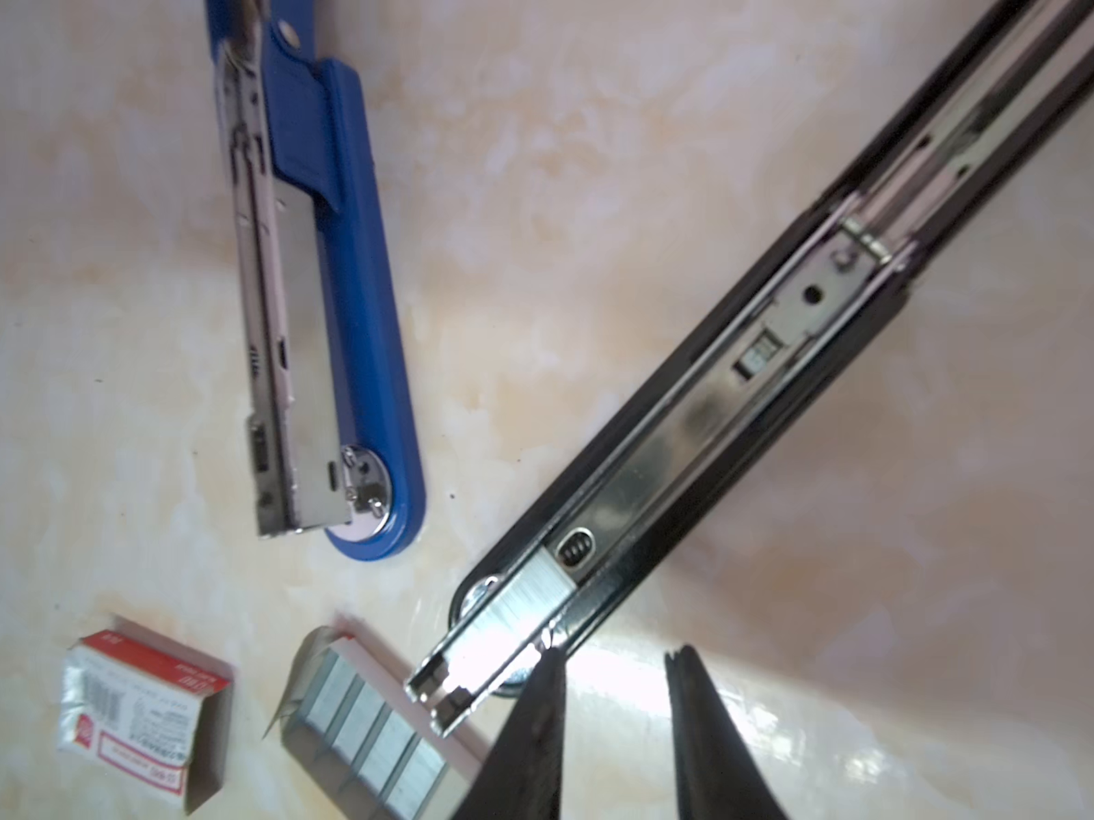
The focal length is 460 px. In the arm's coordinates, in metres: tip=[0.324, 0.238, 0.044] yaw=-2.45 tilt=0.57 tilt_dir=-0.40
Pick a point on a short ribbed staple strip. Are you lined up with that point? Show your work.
Short ribbed staple strip: pixel (530, 593)
Where the gripper would land: (646, 607)
Gap right in the image ≈ -0.020 m
Gap up in the image ≈ 0.012 m
Image right, in the arm's axes = (cos(yaw), sin(yaw)) = (cos(-2.45), sin(-2.45)) = (-0.770, -0.638)
Image up, in the arm's axes = (-sin(yaw), cos(yaw)) = (0.638, -0.770)
Move = gap right × image right + gap up × image up = -0.020 × (-0.770, -0.638) + 0.012 × (0.638, -0.770) = (0.023, 0.004) m
Target = tip + move = (0.324, 0.238) + (0.023, 0.004) = (0.347, 0.242) m
Length of the move = √(0.023² + 0.004²) = 0.023 m
Lined up (within 0.02 m)? 0.023 ≥ 0.02, so no
